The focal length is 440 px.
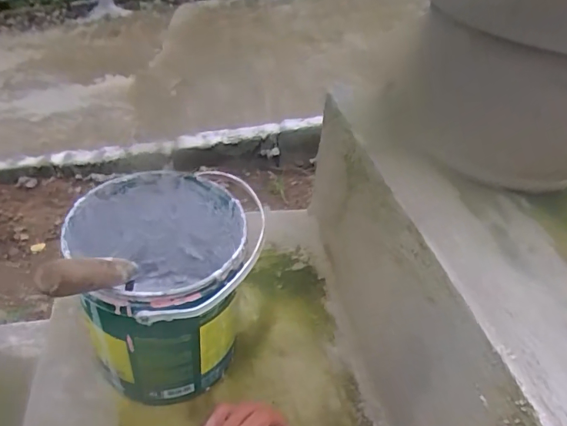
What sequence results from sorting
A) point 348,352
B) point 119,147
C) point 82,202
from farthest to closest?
point 119,147, point 348,352, point 82,202

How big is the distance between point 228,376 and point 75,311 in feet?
0.705

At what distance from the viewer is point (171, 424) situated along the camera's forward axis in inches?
19.27

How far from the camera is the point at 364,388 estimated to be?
0.535m

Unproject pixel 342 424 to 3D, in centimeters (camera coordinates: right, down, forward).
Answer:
(6.8, 24.4, 50.5)

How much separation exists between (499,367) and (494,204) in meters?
0.194

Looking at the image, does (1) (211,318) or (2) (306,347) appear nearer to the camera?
(1) (211,318)

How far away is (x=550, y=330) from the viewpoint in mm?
331

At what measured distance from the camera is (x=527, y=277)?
1.232ft

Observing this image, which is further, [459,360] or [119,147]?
[119,147]

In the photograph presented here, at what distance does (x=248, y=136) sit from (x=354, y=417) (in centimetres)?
138.6

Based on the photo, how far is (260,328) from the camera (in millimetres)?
587

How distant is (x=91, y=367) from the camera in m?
0.520

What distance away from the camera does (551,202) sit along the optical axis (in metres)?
0.454

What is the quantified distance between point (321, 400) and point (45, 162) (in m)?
1.525

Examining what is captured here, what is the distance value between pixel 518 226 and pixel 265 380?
33.3 centimetres

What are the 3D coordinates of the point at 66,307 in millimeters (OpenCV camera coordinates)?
(-280, 122, 576)

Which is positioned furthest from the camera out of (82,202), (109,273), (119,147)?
(119,147)

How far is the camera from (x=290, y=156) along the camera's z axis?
69.95 inches

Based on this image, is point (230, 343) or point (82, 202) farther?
point (230, 343)

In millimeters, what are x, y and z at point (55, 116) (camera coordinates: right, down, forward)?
(-1197, -505, 2347)

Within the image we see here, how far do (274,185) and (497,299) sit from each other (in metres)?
1.290

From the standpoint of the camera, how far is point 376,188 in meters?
0.496
